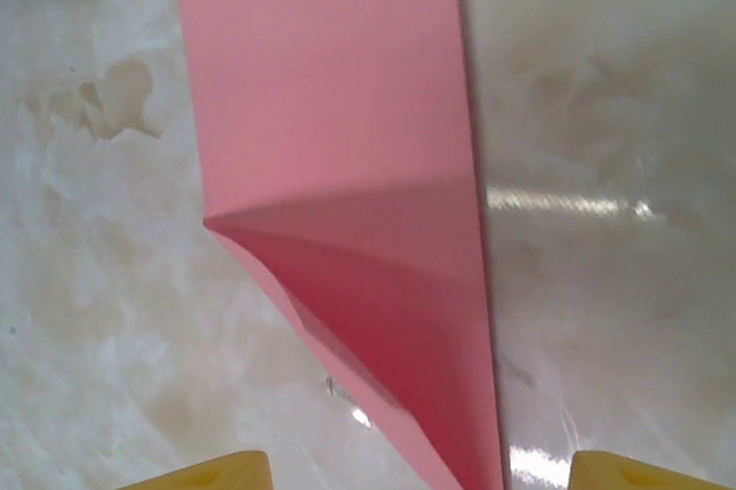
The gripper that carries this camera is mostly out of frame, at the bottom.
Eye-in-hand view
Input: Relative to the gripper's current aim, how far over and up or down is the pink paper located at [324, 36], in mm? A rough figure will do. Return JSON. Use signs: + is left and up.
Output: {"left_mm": 26, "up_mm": 66}
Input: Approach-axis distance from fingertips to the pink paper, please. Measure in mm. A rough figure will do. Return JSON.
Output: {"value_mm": 92}
